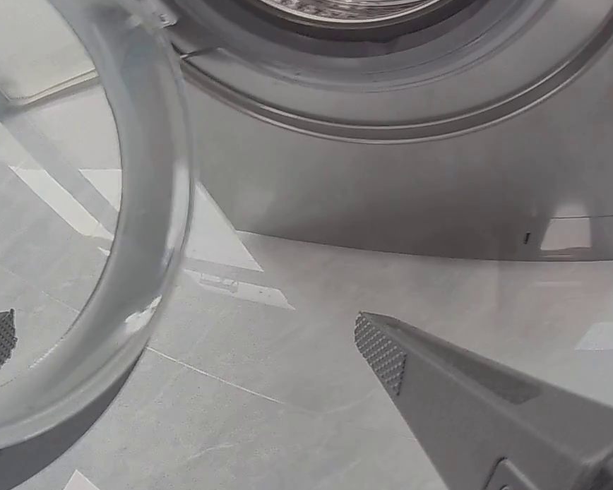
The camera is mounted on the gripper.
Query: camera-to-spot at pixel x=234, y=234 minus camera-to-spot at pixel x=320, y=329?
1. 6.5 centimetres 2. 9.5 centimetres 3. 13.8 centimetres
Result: 3
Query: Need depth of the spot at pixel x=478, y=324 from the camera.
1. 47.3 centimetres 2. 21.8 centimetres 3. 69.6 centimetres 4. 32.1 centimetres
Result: 1
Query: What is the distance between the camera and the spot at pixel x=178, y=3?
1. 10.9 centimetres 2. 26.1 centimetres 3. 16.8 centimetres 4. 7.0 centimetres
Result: 2
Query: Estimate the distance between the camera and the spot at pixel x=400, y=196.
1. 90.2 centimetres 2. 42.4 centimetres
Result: 2
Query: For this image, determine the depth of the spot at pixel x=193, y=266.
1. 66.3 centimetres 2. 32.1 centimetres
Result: 1
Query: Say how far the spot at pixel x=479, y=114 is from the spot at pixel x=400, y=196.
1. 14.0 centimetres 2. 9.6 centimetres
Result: 1
